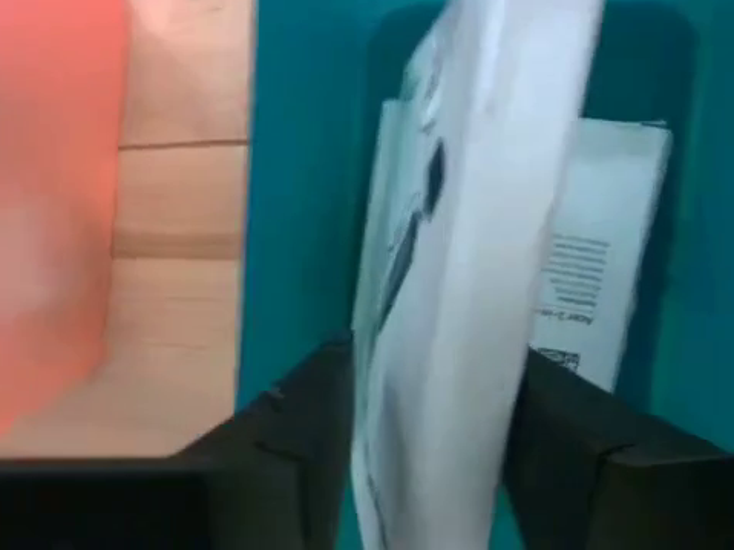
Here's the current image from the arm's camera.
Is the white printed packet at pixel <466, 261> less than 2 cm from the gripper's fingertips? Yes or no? No
